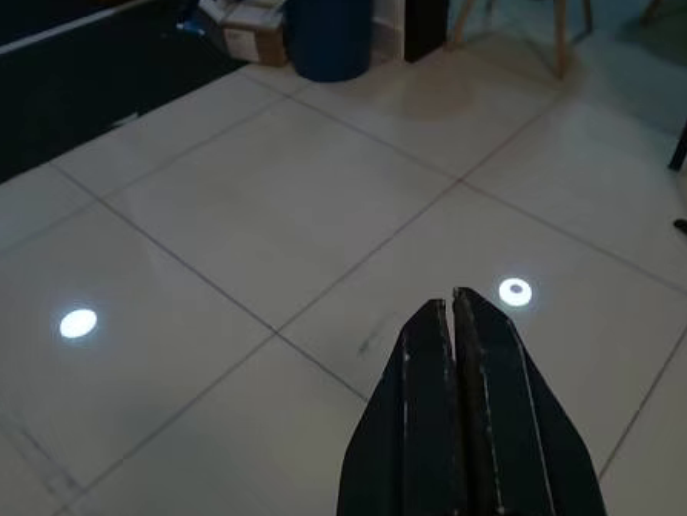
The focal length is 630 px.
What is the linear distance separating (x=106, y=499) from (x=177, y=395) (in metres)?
0.168

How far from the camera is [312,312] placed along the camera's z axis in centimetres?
109.0

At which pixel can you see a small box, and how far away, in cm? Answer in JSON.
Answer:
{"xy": [252, 28], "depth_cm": 161.4}

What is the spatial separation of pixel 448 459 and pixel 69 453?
0.990m

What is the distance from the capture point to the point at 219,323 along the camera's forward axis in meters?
1.084

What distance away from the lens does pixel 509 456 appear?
71 millimetres

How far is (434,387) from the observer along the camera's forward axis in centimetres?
8.1

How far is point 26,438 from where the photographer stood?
96.2 centimetres

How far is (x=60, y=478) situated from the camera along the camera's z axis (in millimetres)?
918

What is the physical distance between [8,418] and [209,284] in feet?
1.177

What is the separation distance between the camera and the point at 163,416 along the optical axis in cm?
96.9

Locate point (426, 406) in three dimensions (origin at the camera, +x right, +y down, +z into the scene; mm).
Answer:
(10, 18, 77)

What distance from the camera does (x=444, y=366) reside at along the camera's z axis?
8.5 cm

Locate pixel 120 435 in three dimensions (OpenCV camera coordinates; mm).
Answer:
(-322, 257, 953)
